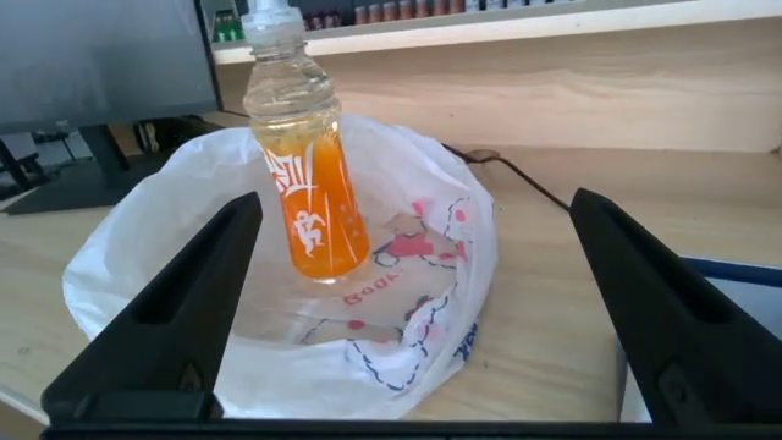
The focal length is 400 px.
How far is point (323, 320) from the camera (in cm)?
33.5
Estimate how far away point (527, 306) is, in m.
0.319
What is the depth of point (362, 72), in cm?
62.0
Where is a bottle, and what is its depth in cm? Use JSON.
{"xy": [309, 183], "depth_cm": 31.4}
